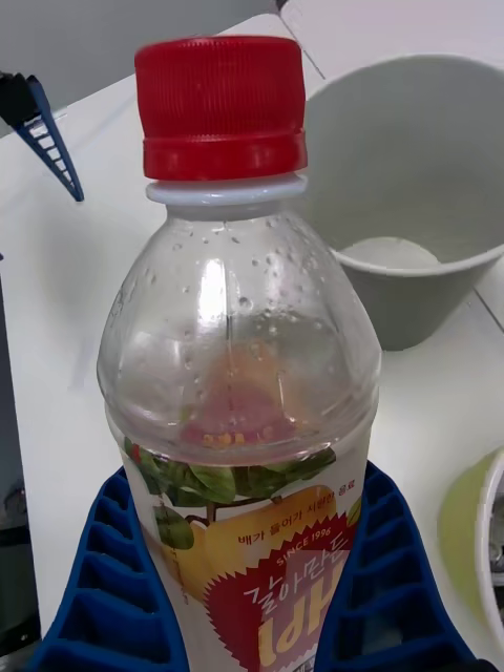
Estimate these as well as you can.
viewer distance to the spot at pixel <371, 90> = 36 centimeters.
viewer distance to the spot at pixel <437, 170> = 41 centimeters.
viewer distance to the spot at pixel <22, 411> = 54 centimeters.
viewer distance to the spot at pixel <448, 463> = 42 centimeters.
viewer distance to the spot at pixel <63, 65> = 93 centimeters.
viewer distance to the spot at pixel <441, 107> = 35 centimeters.
